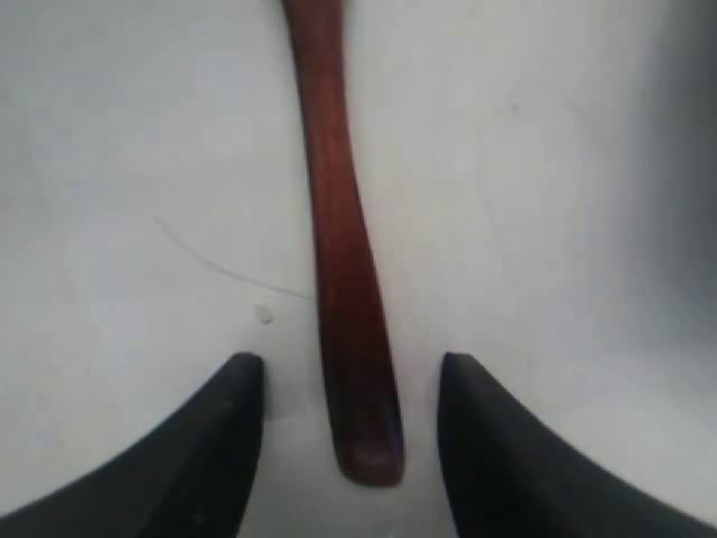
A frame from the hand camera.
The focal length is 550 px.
The point at <713, 391> lies at a distance from the spoon near <342, 280> of about 0.087 metres.
Seen from the camera, the spoon near <342, 280> lies at a depth of 0.107 metres.
The distance of the point at <448, 354> from the point at <260, 507> is about 0.060 metres.
Between the point at <260, 507> and the point at <452, 147>, the one closer to the camera is the point at <452, 147>.
The range from the camera to the point at <184, 240> is 0.115 metres.
